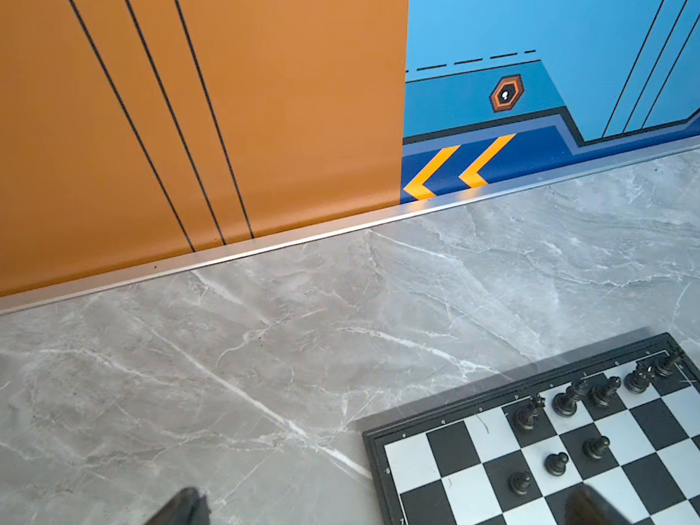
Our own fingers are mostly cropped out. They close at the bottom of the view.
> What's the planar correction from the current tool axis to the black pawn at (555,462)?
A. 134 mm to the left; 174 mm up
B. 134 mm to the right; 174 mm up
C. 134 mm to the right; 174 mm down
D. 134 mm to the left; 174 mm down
C. 134 mm to the right; 174 mm down
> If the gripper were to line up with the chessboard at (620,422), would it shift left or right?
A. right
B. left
A. right
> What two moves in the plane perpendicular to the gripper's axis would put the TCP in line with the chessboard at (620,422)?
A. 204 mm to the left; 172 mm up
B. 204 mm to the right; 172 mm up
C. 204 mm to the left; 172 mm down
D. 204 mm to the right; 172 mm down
D. 204 mm to the right; 172 mm down
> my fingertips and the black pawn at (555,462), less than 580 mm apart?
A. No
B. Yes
B. Yes
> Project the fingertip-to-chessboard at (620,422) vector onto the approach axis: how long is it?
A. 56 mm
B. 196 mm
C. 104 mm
B. 196 mm
